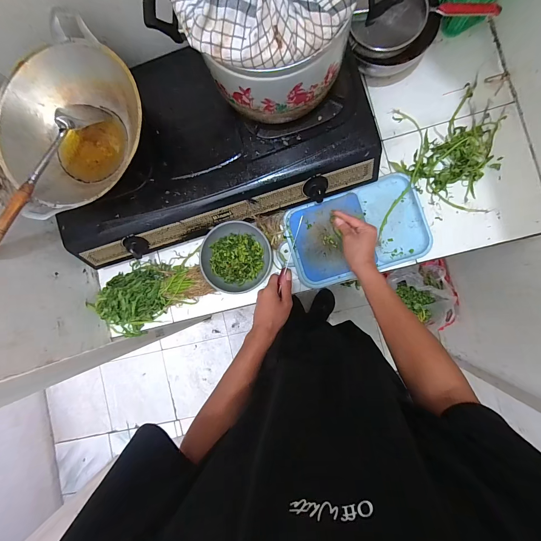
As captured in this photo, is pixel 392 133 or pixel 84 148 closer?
pixel 84 148

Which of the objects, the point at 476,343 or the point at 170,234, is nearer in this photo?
the point at 170,234

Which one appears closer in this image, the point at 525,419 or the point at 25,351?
the point at 25,351

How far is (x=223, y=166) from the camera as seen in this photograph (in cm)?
55.4

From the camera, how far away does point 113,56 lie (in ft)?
1.519

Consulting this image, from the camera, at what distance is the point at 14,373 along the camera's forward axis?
1.511 feet

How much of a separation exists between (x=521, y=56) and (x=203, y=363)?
1.581m

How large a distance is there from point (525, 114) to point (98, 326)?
107.5 centimetres

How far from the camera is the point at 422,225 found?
24.00 inches

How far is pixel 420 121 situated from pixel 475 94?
0.126m

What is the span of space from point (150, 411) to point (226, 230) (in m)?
1.300

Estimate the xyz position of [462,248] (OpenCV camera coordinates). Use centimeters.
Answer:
(43.3, -5.0, 61.5)

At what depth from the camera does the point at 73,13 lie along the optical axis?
17.66 inches

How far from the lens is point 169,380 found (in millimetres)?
1473

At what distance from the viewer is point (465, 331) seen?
1.052 metres

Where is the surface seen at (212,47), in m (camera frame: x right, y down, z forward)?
(-0.075, -0.286, 0.349)

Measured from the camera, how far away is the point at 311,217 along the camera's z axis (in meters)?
0.626

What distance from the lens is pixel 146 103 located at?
0.551 meters

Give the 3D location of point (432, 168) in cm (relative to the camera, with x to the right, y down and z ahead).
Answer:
(36.2, -22.8, 60.5)

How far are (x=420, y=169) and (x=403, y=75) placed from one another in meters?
0.227

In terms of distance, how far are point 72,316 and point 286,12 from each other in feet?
2.187

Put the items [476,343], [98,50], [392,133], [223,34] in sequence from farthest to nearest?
[476,343] > [392,133] > [98,50] > [223,34]

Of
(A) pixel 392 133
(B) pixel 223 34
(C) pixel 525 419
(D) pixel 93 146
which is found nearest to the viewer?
(B) pixel 223 34
